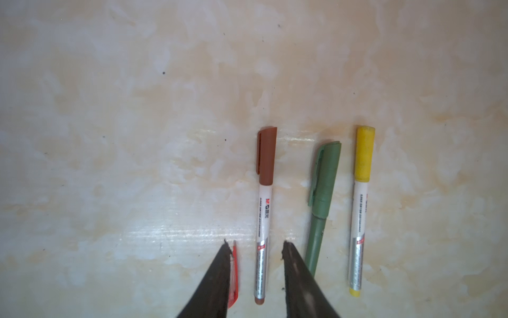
[request] How far ahead of the fingertips is the brown cap at x=267, y=159, measured along the gripper's pointing direction? A rough figure will do. Use a full sentence.
[reply] Depth-wise, along the approach, the brown cap at x=267, y=159 lies in front of the fingers by 6 cm.
[request] How far ahead of the fingertips is the yellow cap at x=364, y=154, measured along the gripper's pointing direction? A rough figure will do. Use a full sentence.
[reply] Depth-wise, along the approach, the yellow cap at x=364, y=154 lies in front of the fingers by 6 cm.
[request] How far ahead of the fingertips is the dark green pen at x=320, y=209, measured along the gripper's pointing direction? A rough figure will do. Use a full sentence.
[reply] Depth-wise, along the approach, the dark green pen at x=320, y=209 lies in front of the fingers by 5 cm.
[request] What lateral and vertical jog brings the TCP onto the line toward the yellow cap at x=364, y=154? A rough figure will do. Use a full sentence.
[reply] Lining up the fingers on the yellow cap at x=364, y=154 means moving them 9 cm to the right and 2 cm up.
[request] gripper has to go right for the dark green pen at x=320, y=209? Answer yes or no.
[reply] yes
[request] Sideways, where's the brown cap at x=267, y=159 compared to the fingertips? A rough figure will do. Use a full sentence.
[reply] With respect to the gripper tips, the lateral displacement of the brown cap at x=267, y=159 is 1 cm to the right.
